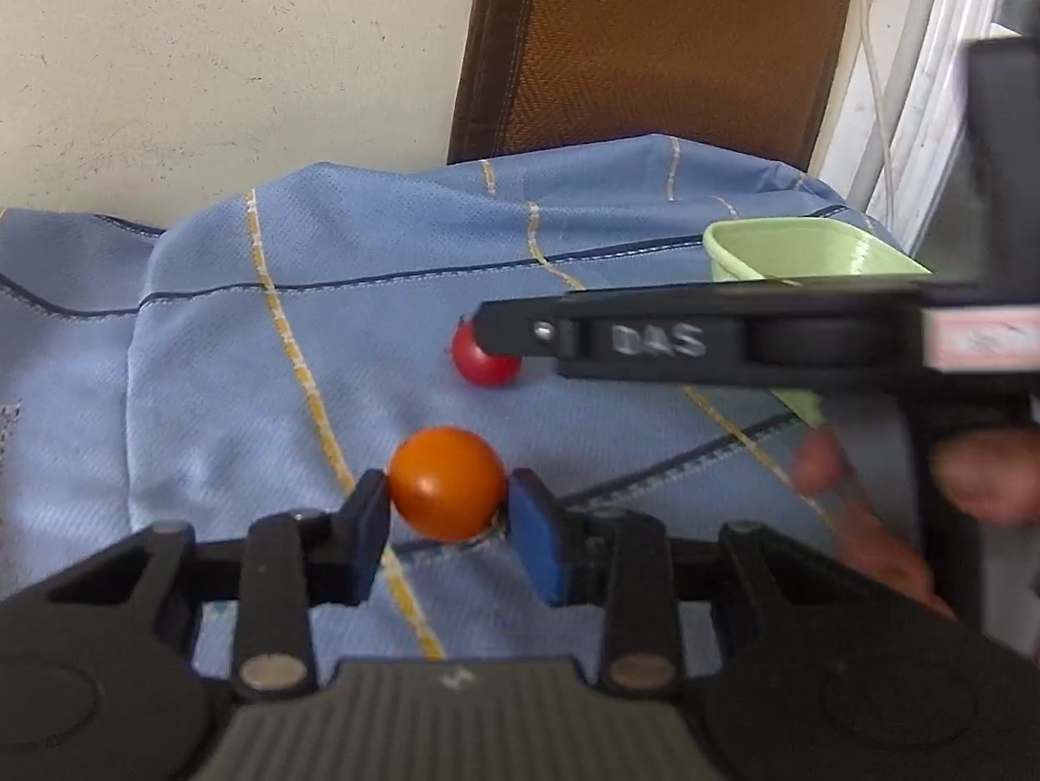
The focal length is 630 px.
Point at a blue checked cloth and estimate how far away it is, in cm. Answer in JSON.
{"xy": [29, 389], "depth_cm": 20.2}
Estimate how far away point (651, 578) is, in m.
0.076
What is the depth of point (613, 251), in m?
0.363
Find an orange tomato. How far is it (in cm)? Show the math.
Position in the image: (448, 483)
Endpoints: (405, 441), (488, 525)
Apparent span = sqrt((488 - 405)**2 + (525 - 441)**2) = 118 px
True span ~ 2.8 cm
Depth = focal length * true span / apparent span = 630 * 2.8 / 118 = 14.9 cm
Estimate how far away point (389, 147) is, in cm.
37.7
